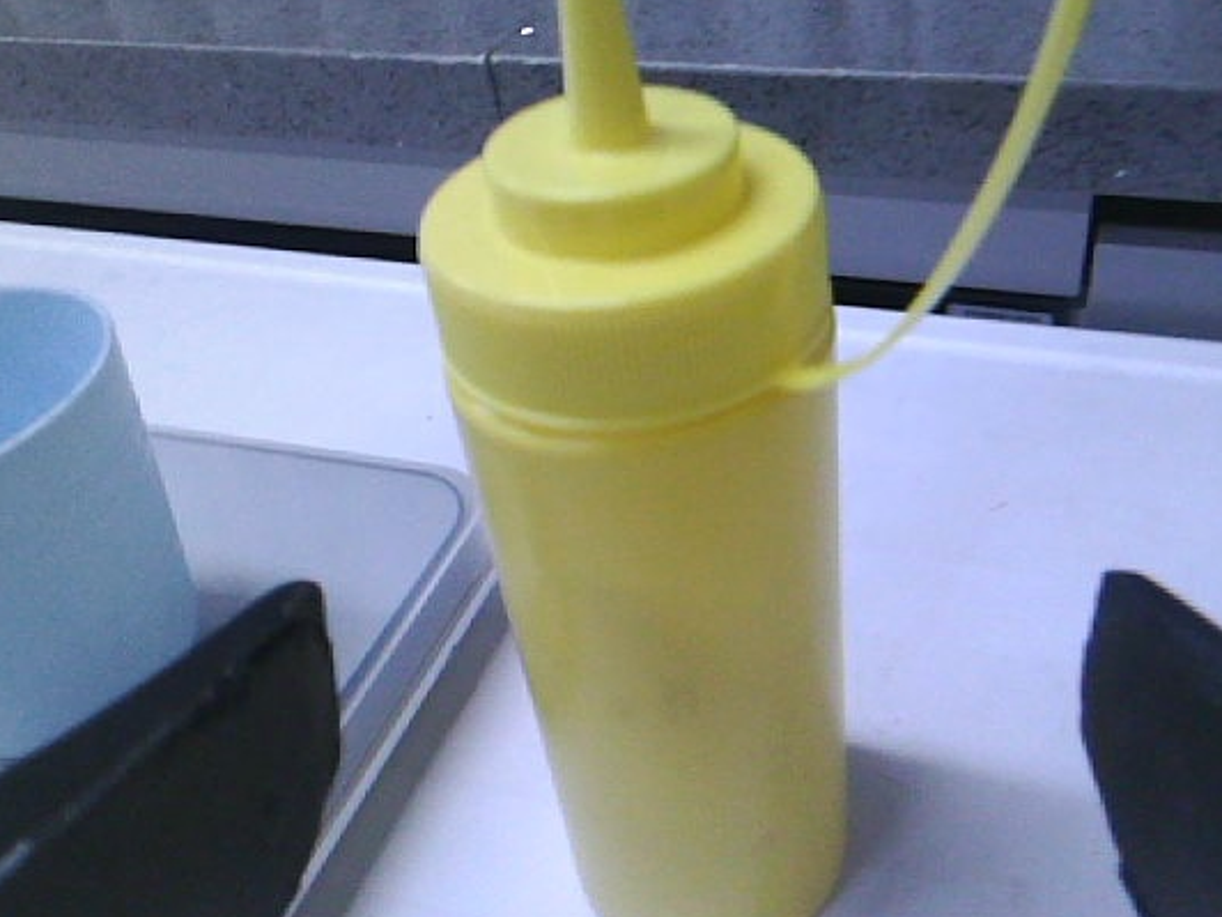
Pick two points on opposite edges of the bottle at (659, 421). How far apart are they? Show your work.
True size ≈ 5.6 cm
Edge pixels: (465, 439), (833, 406)
Size in the image = √((833 - 465)² + (439 - 406)²) = 369 px
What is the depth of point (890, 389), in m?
0.40
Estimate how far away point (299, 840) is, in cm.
10.5
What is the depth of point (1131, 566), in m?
0.32
